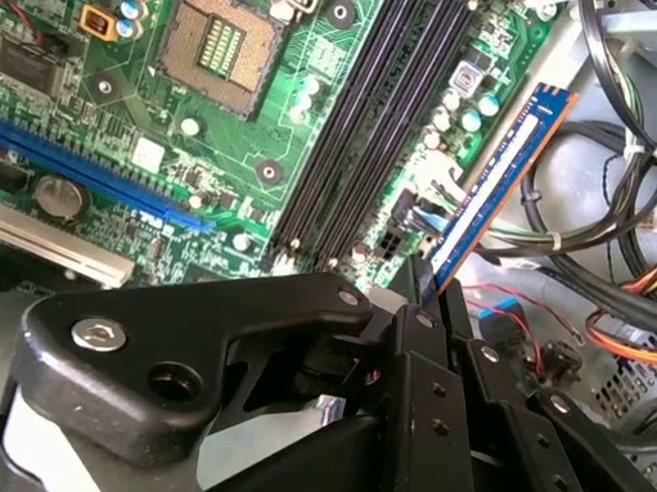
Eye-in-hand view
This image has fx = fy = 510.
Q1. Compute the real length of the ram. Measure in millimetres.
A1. 63 mm

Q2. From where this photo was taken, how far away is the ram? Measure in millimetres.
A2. 146 mm

